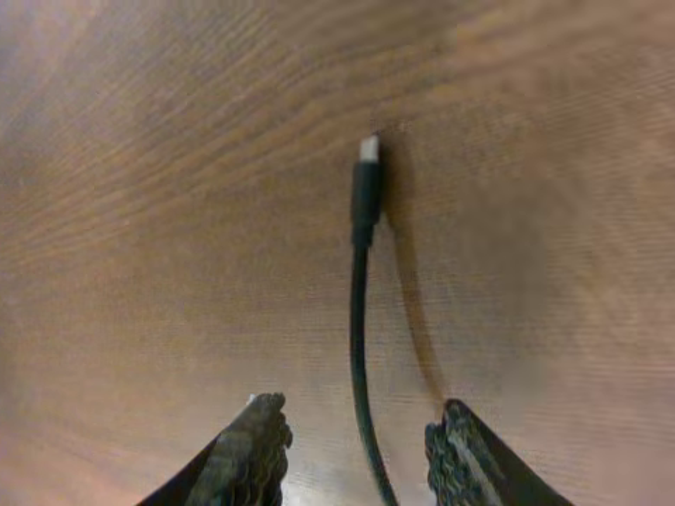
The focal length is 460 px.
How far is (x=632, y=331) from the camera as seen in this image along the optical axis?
0.329 ft

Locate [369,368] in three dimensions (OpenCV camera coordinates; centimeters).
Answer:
(1.1, 4.0, 15.6)

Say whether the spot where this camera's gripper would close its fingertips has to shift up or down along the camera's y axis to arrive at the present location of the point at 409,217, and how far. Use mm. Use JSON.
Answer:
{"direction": "up", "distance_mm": 45}

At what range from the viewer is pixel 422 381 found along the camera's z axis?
142 millimetres

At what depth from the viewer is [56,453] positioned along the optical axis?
434 mm

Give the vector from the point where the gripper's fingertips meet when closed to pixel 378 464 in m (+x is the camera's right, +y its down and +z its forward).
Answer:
(0.008, 0.033, 0.050)

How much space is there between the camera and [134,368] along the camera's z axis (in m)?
0.285

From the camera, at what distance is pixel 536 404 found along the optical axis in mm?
118

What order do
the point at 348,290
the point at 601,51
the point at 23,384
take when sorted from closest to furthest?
the point at 601,51 → the point at 348,290 → the point at 23,384

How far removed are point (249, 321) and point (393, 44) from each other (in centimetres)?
12.4

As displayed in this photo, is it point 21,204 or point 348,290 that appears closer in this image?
point 348,290

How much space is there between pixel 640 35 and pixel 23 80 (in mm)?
377

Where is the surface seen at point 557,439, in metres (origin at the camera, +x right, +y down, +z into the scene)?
(0.058, 0.049, 0.116)

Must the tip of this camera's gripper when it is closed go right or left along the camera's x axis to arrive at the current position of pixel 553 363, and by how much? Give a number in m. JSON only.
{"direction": "right", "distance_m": 0.050}

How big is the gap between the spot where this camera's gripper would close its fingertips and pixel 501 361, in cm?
4.9

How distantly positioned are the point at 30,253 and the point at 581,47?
0.420m

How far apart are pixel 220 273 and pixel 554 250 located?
0.144m

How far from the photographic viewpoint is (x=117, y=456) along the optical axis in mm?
330

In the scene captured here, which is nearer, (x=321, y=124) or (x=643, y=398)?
(x=643, y=398)

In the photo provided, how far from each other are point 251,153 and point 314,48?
0.049 metres

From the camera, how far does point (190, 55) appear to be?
0.639 feet

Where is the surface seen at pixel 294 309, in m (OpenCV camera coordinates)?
(-0.016, 0.022, 0.177)

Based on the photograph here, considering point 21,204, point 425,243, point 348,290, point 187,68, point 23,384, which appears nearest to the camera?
point 425,243

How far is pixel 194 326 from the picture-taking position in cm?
22.9

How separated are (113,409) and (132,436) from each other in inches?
1.15

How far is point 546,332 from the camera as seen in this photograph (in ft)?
0.373

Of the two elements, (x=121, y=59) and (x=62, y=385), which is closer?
(x=121, y=59)
